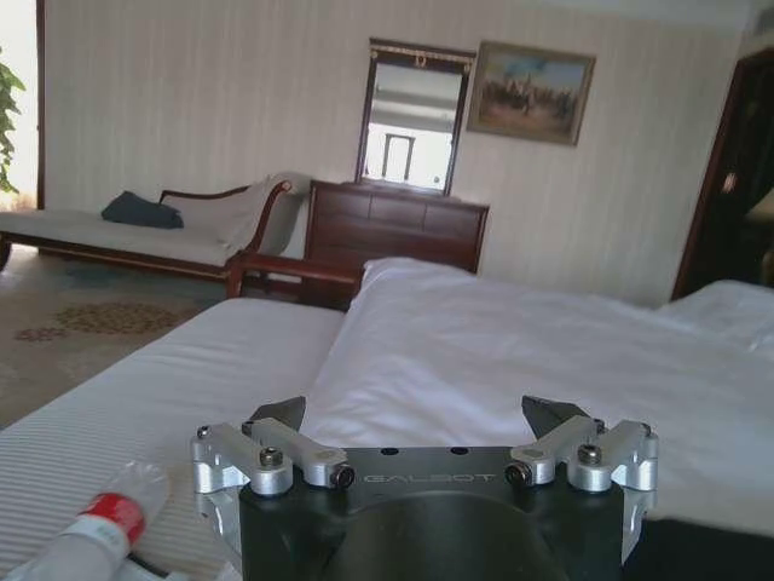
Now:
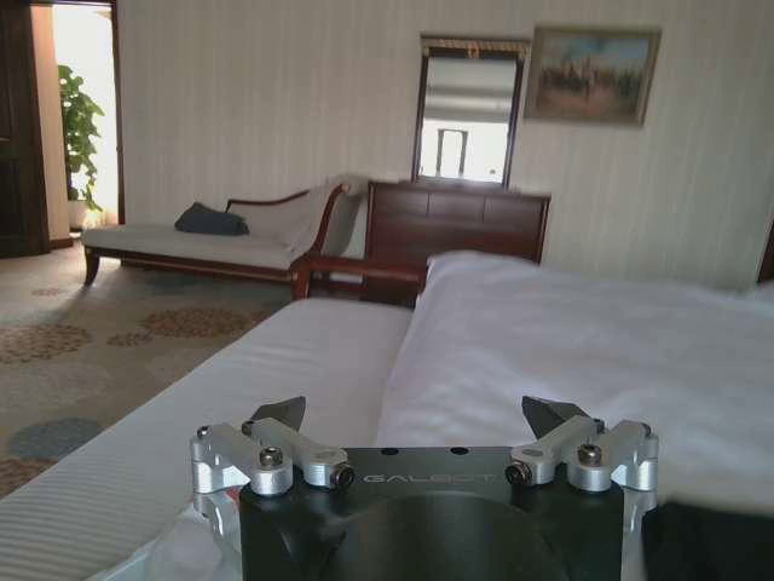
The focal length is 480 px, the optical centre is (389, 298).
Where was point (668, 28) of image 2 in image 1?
[602, 54]
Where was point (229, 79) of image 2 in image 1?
[168, 64]
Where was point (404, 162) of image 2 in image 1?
[348, 164]
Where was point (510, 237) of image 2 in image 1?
[449, 245]
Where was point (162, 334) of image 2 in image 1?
[80, 330]
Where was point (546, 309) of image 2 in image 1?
[475, 317]
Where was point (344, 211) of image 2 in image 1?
[284, 209]
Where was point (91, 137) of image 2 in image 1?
[8, 112]
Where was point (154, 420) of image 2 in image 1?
[54, 424]
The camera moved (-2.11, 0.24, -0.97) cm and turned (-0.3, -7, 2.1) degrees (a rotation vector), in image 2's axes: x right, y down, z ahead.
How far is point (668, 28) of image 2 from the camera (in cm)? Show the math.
In image 1: (602, 54)
Lens distortion: small
With the camera's turn undone = (602, 54) rotated by (0.3, 7, -2.1) degrees = (667, 26)
Shift in y = 26 - 28 = -2 px, too small to triangulate
Depth ≈ 308.5 cm
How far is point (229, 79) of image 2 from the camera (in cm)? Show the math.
In image 1: (168, 64)
Lens distortion: small
With the camera's turn undone = (168, 64) rotated by (0.3, 7, -2.1) degrees = (227, 79)
Shift in x = 227 - 229 = -2 px, too small to triangulate
Depth ≈ 353.9 cm
